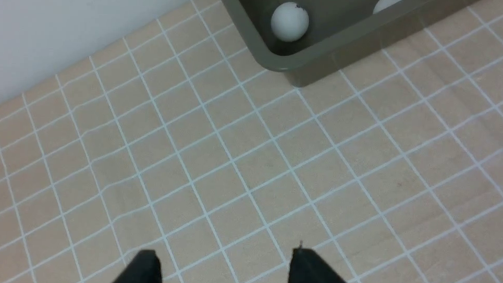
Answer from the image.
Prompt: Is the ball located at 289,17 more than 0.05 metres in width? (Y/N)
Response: N

